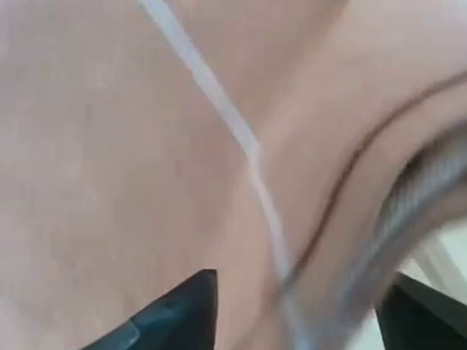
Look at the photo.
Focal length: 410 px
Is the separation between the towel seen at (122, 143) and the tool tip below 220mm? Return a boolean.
true
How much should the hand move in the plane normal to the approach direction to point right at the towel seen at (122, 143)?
left by 68mm, up by 29mm
